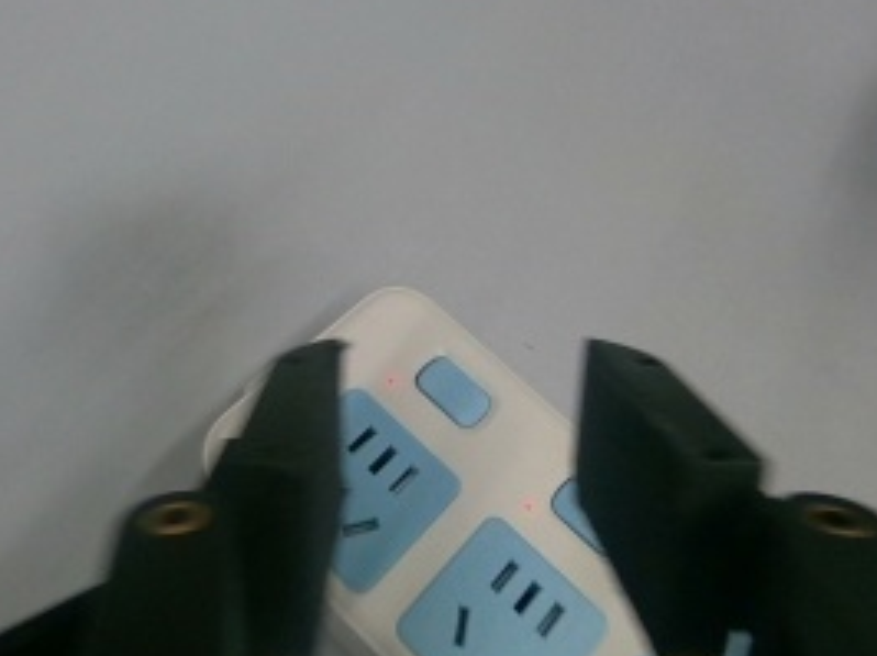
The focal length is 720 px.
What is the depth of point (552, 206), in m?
0.243
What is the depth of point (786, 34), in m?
0.316
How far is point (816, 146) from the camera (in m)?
0.285
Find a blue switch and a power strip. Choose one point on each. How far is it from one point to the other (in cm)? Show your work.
Blue switch: pixel (450, 387), depth ≈ 17.1 cm
Power strip: pixel (483, 614), depth ≈ 14.8 cm
Difference in the image plane ≈ 4.6 cm
Depth difference = 17.1 - 14.8 = 2.3 cm
Straight-line distance = √(difference in the image plane² + depth difference²) = √(4.6² + 2.3²) = 5.1 cm
